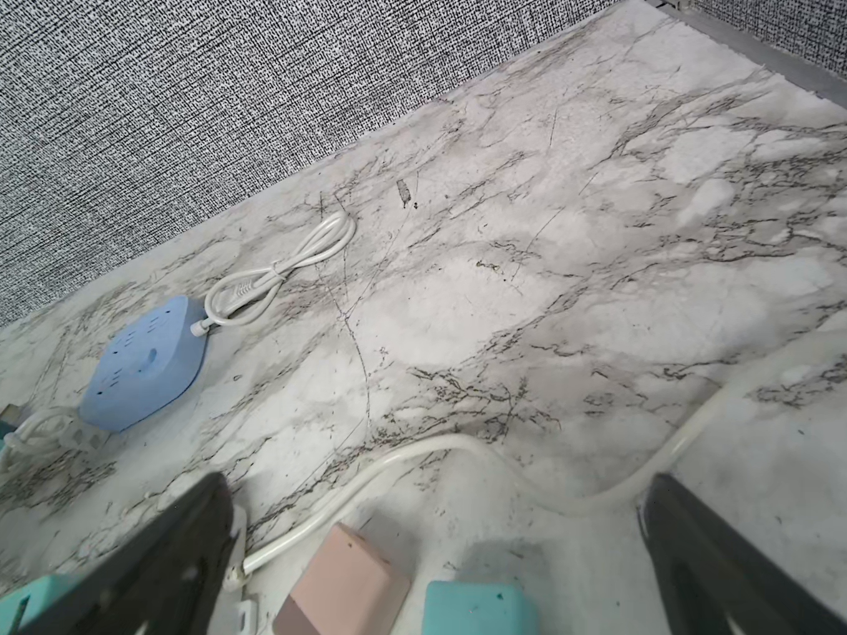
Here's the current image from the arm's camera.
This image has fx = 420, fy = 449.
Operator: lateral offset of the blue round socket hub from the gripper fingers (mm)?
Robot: Left 250 mm
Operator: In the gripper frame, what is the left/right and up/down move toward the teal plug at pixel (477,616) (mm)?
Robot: Right 12 mm; down 93 mm
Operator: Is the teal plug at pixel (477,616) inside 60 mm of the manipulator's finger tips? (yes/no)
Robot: No
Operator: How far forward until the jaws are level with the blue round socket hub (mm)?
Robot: 213 mm
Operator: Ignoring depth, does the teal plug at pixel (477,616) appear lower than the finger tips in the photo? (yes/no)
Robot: Yes
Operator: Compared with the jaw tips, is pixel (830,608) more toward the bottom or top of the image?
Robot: Bottom
